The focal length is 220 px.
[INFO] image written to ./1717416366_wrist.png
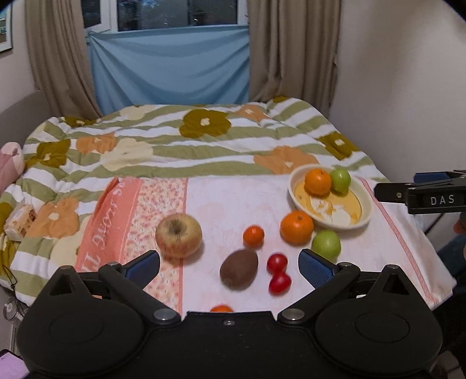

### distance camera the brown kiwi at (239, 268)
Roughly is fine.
roughly 297 mm

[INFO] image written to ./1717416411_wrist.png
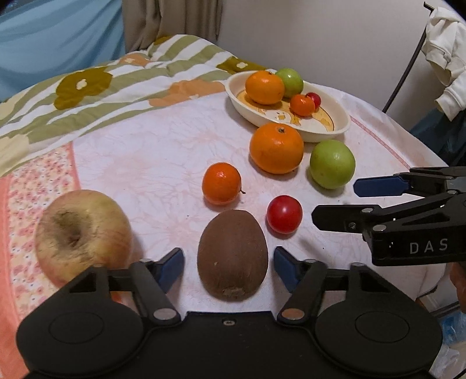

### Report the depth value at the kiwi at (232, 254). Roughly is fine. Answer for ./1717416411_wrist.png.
roughly 129 mm

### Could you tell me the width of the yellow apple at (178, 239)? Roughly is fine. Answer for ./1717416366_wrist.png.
roughly 72 mm

